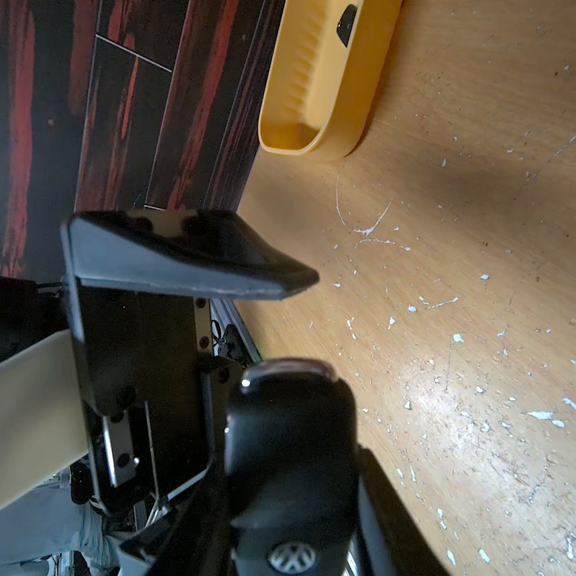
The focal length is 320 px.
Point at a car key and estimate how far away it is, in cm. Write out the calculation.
Pixel: (289, 458)
Opposite edges: (225, 468), (357, 466)
Apparent size = sqrt((357 - 225)**2 + (468 - 466)**2) = 132 px
Physical size ~ 3.1 cm
Distance = focal length * physical size / apparent size = 320 * 3.1 / 132 = 7.5 cm
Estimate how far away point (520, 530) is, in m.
0.231
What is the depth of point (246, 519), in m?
0.075
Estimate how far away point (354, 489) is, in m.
0.077
